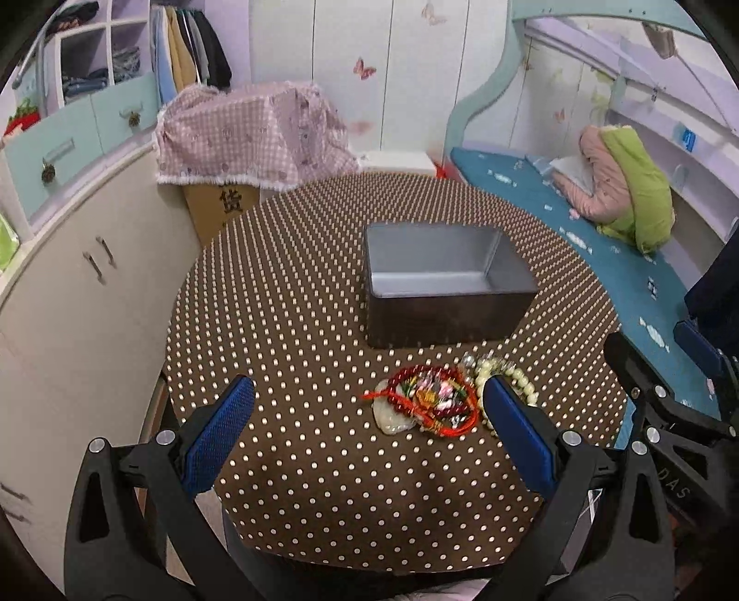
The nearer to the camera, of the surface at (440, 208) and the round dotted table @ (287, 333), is the round dotted table @ (287, 333).
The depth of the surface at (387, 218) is 390 mm.
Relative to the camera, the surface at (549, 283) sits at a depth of 312 mm.
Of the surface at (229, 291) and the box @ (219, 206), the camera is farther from the box @ (219, 206).
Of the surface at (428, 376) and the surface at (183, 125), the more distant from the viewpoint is the surface at (183, 125).
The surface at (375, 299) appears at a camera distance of 200 mm.
